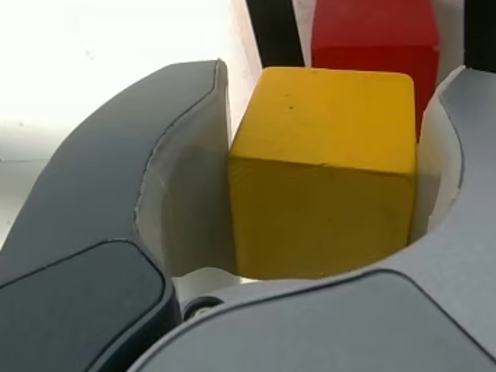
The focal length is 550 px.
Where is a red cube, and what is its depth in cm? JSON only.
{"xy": [369, 31], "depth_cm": 17.7}
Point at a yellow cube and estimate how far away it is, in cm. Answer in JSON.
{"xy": [322, 179], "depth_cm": 11.1}
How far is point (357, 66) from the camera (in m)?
0.175
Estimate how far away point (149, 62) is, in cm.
24.2
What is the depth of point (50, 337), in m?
0.066
